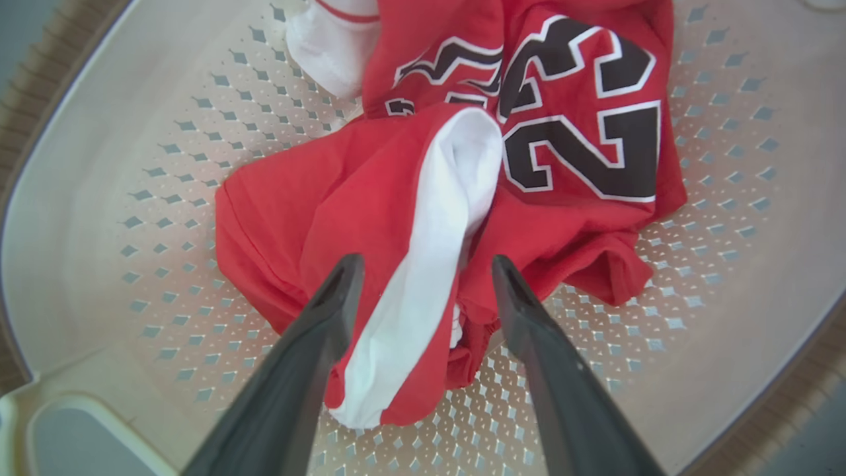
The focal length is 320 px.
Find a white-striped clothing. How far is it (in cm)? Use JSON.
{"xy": [371, 198], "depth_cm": 12.7}
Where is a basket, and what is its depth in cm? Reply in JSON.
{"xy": [99, 198], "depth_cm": 11.7}
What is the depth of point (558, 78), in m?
0.142
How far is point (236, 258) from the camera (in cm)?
17.3
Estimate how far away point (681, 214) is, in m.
0.166
